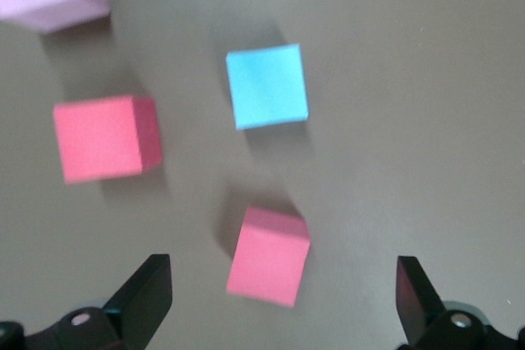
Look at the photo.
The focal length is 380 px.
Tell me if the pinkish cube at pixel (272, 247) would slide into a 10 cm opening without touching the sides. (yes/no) yes
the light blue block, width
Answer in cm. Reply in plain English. In reality, the light blue block is 6.0 cm wide.
